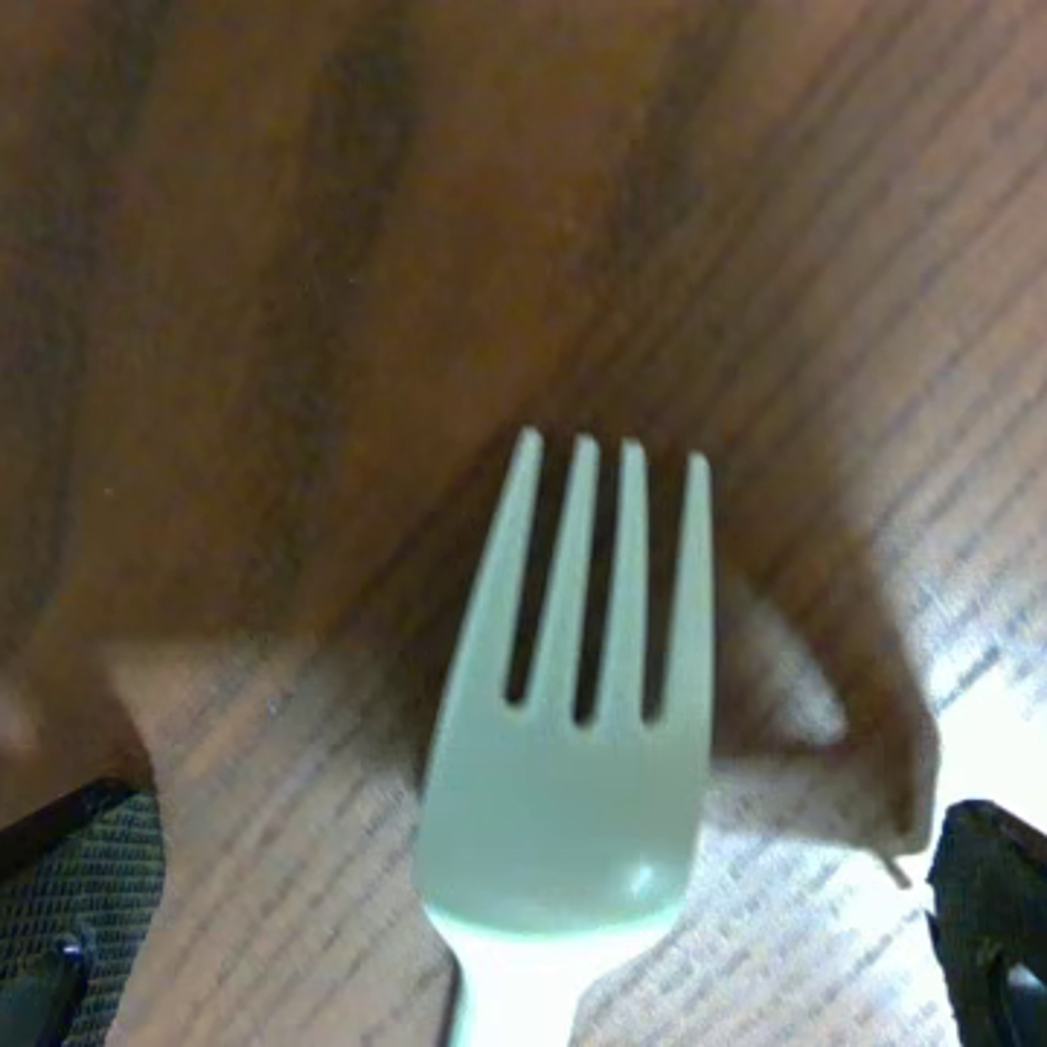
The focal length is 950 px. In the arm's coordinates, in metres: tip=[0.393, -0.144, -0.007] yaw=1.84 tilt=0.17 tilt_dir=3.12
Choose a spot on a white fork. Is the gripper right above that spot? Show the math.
White fork: at (562, 801)
Where the gripper would land: (536, 866)
Error right in the image ≈ 0.001 m
Error up in the image ≈ 0.012 m
Image right, in the arm's axes = (cos(yaw), sin(yaw)) = (cos(1.84), sin(1.84)) = (-0.266, 0.964)
Image up, in the arm's axes = (-sin(yaw), cos(yaw)) = (-0.964, -0.266)
Move = error right × image right + error up × image up = 0.001 × (-0.266, 0.964) + 0.012 × (-0.964, -0.266) = (-0.012, -0.002) m
New position = tip + move = (0.393, -0.144) + (-0.012, -0.002) = (0.381, -0.146) m
Distance to move = √((-0.012)² + (-0.002)²) = 0.012 m
Lined up (within 0.02 m)? 0.012 < 0.02, so yes
